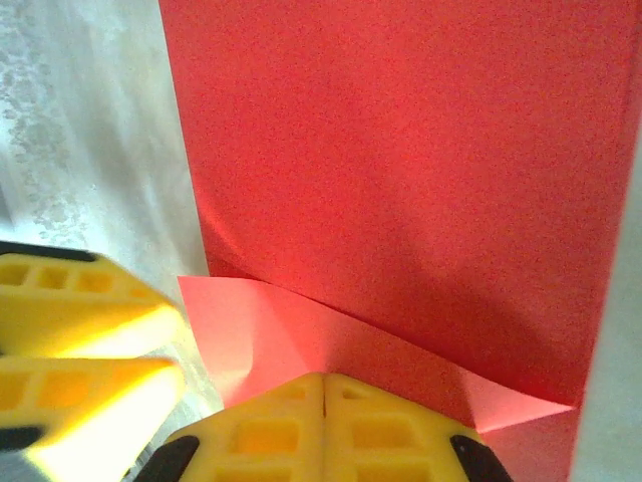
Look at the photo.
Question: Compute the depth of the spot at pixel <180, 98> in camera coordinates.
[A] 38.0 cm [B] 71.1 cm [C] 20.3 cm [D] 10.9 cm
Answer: D

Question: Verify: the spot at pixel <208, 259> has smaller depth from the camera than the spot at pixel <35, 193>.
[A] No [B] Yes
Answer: B

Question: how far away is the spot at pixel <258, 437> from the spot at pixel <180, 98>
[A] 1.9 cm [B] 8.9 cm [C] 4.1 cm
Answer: B

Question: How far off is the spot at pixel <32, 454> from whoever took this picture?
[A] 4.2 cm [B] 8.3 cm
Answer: B

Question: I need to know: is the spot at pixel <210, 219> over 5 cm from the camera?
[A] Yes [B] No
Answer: A

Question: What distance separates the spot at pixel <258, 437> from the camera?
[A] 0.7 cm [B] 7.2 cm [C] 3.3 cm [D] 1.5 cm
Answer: B

